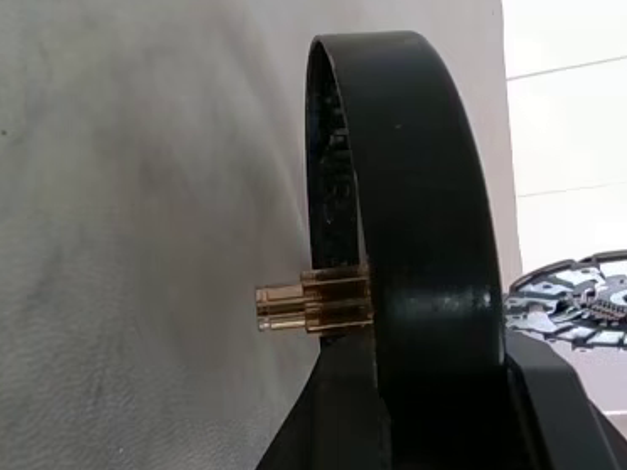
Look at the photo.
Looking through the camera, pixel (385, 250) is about 70 mm away.
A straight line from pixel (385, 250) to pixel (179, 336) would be 52 mm long.
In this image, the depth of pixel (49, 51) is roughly 94 mm.
